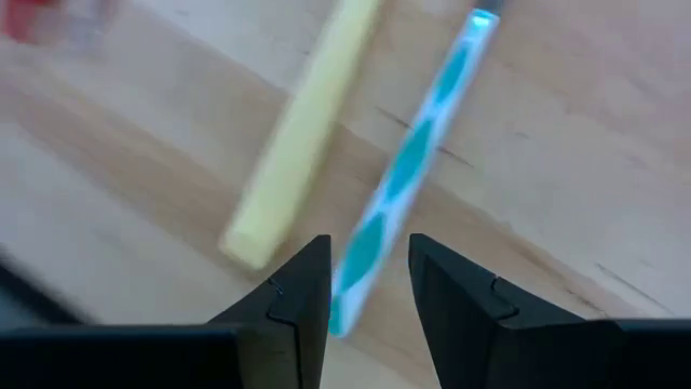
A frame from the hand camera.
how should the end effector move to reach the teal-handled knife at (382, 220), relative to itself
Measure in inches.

right: 0.1 inches, then up: 0.2 inches, then forward: 0.5 inches

